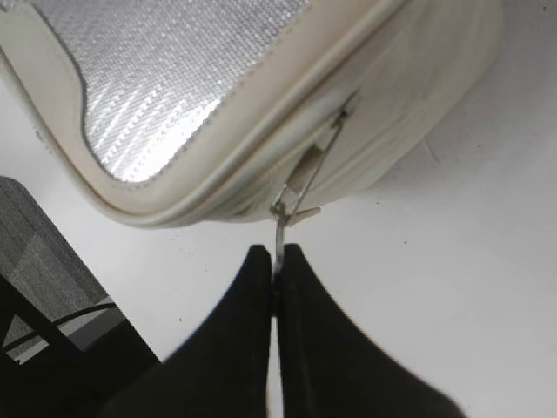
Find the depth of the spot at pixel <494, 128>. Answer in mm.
about 202 mm
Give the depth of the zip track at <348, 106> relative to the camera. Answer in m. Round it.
about 0.11 m
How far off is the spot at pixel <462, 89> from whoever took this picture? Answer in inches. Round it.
about 7 in
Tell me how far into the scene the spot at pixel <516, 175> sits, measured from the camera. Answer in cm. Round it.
about 20 cm
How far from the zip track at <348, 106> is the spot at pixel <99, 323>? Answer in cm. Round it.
about 60 cm
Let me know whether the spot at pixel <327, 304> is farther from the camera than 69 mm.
yes
